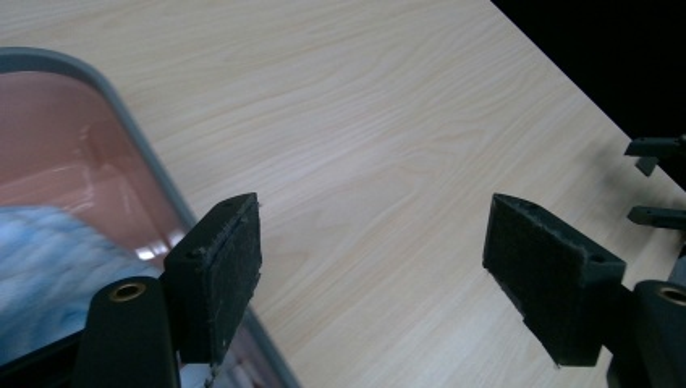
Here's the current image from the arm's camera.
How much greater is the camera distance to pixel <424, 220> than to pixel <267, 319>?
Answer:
7.1 cm
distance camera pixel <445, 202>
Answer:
31.3 cm
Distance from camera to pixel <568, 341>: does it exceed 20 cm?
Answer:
no
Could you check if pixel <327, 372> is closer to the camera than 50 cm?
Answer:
yes
